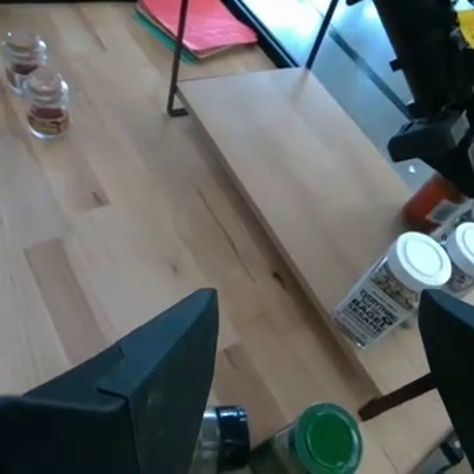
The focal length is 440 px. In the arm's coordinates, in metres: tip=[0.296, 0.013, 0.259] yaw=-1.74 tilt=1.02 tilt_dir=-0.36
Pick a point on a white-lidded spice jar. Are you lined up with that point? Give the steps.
White-lidded spice jar: at (412, 270)
Going straight down, the gripper lands at: (182, 469)
Error right in the picture: about 0.124 m
Error up in the picture: about 0.108 m
Picture right, in the arm's axes = (cos(yaw), sin(yaw)) = (cos(-1.74), sin(-1.74)) = (-0.168, -0.986)
Picture up, in the arm's axes = (-sin(yaw), cos(yaw)) = (0.986, -0.168)
Move = error right * picture right + error up * picture up = 0.124 * (-0.168, -0.986) + 0.108 * (0.986, -0.168) = (0.086, -0.140) m
Target = tip + move = (0.296, 0.013) + (0.086, -0.140) = (0.382, -0.127) m
Length of the move = sqrt(0.086^2 + (-0.140)^2) = 0.164 m
Lined up (within 0.02 m)? 0.164 >= 0.02, so no
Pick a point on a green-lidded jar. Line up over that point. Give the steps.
Green-lidded jar: at (315, 447)
Going straight down, the gripper lands at: (182, 469)
Error right in the picture: about 0.064 m
Error up in the picture: about 0.001 m
Picture right, in the arm's axes = (cos(yaw), sin(yaw)) = (cos(-1.74), sin(-1.74)) = (-0.168, -0.986)
Picture up, in the arm's axes = (-sin(yaw), cos(yaw)) = (0.986, -0.168)
Move = error right * picture right + error up * picture up = 0.064 * (-0.168, -0.986) + 0.001 * (0.986, -0.168) = (-0.010, -0.063) m
Target = tip + move = (0.296, 0.013) + (-0.010, -0.063) = (0.286, -0.050) m
Length of the move = sqrt((-0.010)^2 + (-0.063)^2) = 0.064 m
Lined up before the move (within 0.02 m)? 0.064 >= 0.02, so no
